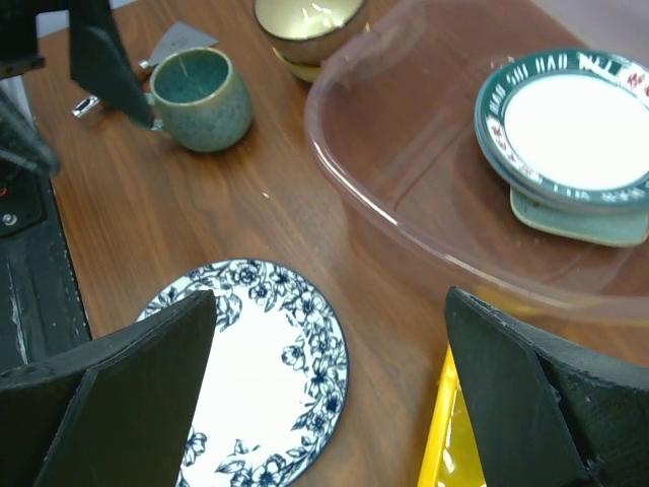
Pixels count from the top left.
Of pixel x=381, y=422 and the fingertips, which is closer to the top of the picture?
the fingertips
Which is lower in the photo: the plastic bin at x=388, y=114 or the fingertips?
the fingertips
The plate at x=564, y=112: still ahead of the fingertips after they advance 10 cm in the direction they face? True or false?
true
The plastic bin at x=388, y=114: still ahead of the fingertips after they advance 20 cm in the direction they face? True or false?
true
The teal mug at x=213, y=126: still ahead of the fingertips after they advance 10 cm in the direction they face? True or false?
true
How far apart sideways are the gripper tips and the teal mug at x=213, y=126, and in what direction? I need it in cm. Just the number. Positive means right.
-13.1
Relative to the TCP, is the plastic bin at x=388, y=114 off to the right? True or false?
true
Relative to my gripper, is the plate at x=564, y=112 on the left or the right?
right
